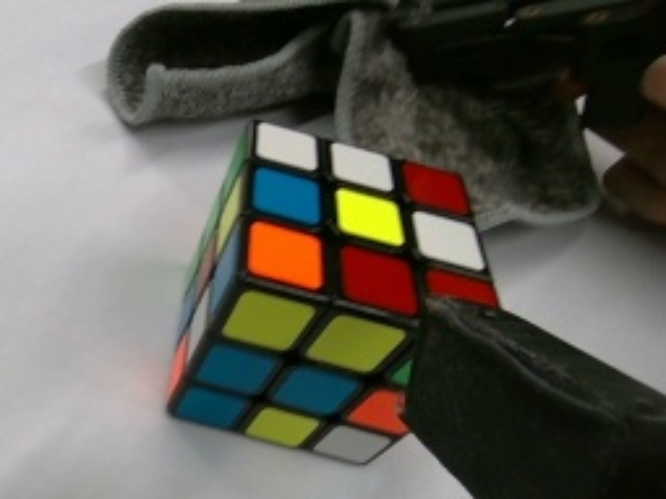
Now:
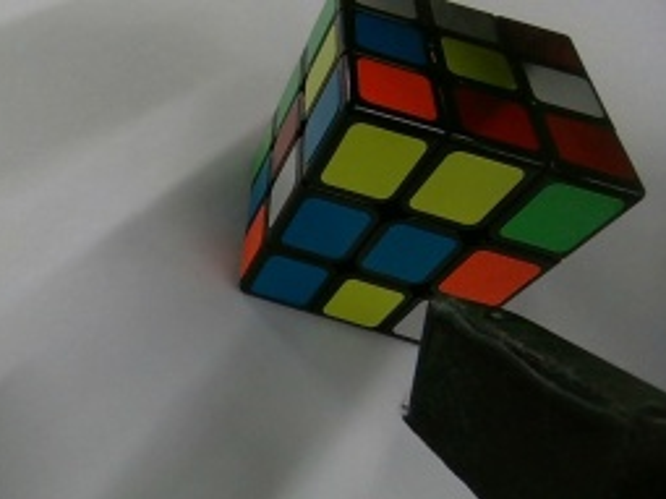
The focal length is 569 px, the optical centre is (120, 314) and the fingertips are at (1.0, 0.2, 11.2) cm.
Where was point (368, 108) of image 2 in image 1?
[258, 279]
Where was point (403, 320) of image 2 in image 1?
[322, 440]
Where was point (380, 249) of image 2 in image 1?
[287, 387]
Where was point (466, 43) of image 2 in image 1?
[360, 194]
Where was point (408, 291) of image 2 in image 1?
[322, 419]
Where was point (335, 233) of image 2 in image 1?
[245, 373]
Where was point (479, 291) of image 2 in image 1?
[382, 422]
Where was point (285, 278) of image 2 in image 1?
[207, 405]
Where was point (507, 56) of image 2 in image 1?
[399, 205]
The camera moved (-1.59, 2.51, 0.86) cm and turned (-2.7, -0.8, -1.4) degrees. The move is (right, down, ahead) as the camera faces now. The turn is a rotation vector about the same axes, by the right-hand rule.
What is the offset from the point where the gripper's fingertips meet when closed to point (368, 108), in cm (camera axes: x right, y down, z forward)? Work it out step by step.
In image 1: (258, 279)
Lens distortion: small
Corrected for the turn = (258, 279) rotated by (2.7, 0.8, 1.4) degrees = (268, 255)
Shift in y = 255 - 108 = 147 px
Pixels from centre = 255 - 314 = -59 px
Depth = (focal length * move down - pixels from centre * move ahead) / shift = (569 * 2.51 - (-59) * 0.86) / 147 = (1428.19 - (-50.74)) / 147 = 1478.93 / 147 = 10.1 cm
Right of the camera = (x - centre x) * depth / focal length = (368 - 120) * 10.1 / 569 = 4.4 cm
Down from the camera = (y - centre y) * depth / focal length = (108 - 314) * 10.1 / 569 = -3.7 cm
Offset = (right, down, depth) - fingertips = (4.4, -3.7, 10.1) - (1.0, 0.2, 11.2) = (3.4, -3.9, -1.1) cm
If I closed now, would that point be between the fingertips? no
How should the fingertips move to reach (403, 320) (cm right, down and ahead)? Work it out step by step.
In image 1: (322, 440)
Lens distortion: small
Corrected for the turn = (322, 440) rotated by (2.7, 0.8, 1.4) degrees = (326, 418)
Shift in y = 418 - 320 = 98 px
Pixels from centre = 418 - 314 = 104 px
Depth = (focal length * move down - pixels from centre * move ahead) / shift = (569 * 2.51 - 104 * 0.86) / 98 = (1428.19 - 89.44) / 98 = 1338.75 / 98 = 13.7 cm
Right of the camera = (x - centre x) * depth / focal length = (403 - 120) * 13.7 / 569 = 6.8 cm
Down from the camera = (y - centre y) * depth / focal length = (320 - 314) * 13.7 / 569 = 0.1 cm
Offset = (right, down, depth) - fingertips = (6.8, 0.1, 13.7) - (1.0, 0.2, 11.2) = (5.8, -0.1, 2.5) cm
If I closed now, would that point be between the fingertips? no
